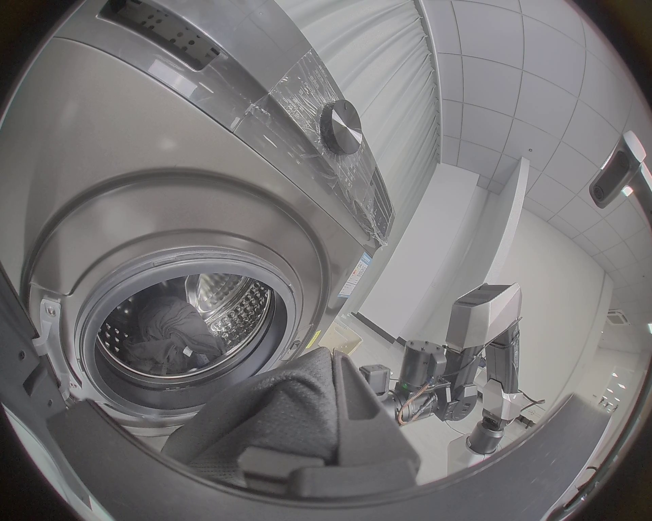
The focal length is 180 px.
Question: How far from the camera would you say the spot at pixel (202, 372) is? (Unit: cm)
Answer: 28.1 cm

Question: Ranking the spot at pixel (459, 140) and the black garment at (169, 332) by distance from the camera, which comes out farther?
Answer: The spot at pixel (459, 140)

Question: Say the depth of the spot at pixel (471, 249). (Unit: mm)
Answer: 2016 mm

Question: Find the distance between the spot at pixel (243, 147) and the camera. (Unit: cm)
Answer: 11.5 cm

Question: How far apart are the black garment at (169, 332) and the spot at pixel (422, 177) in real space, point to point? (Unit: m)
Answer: 2.715 m

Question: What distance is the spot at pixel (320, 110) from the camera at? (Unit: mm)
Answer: 138 mm

